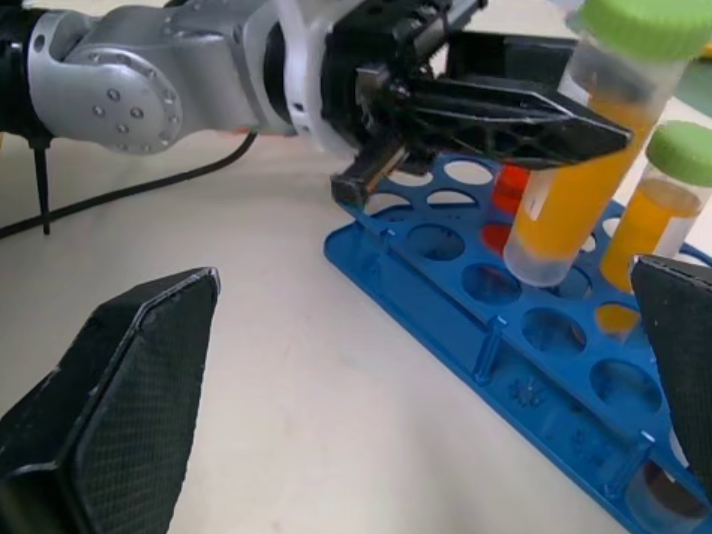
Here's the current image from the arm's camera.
The spot at pixel column 74, row 234 sits deeper in the scene than the yellow tube near column 565, row 206, by one hundred millimetres.
Between the spot at pixel column 679, row 492 and the rack near column 531, row 381, the one that lies farther from the camera is the rack near column 531, row 381.
The segment joining the rack near column 531, row 381 and the yellow tube near column 565, row 206 has a length of seventy-five millimetres.
From the lens, the spot at pixel column 678, row 54 is about one hundred sixty-six millimetres away.
The direct distance between the spot at pixel column 194, row 41 and the spot at pixel column 678, row 54 works out to one hundred sixty-seven millimetres.
Of the pair the spot at pixel column 194, row 41 and the spot at pixel column 447, row 278, the one farther out is the spot at pixel column 447, row 278.
Along the camera's viewing axis, the spot at pixel column 38, row 117 is two hundred fifty-one millimetres out.
The z-distance from the camera to the spot at pixel column 442, row 336 is two hundred seventy millimetres.
